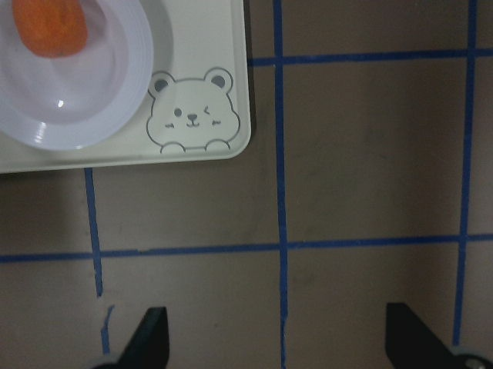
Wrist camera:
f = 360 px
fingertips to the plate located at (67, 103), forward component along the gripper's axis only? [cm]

29.1 centimeters

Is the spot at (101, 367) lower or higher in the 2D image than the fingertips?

lower

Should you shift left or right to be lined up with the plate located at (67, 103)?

left

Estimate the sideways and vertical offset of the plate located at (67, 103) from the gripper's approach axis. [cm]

23.5 centimeters to the left, 13.2 centimeters up

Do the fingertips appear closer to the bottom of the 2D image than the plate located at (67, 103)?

yes

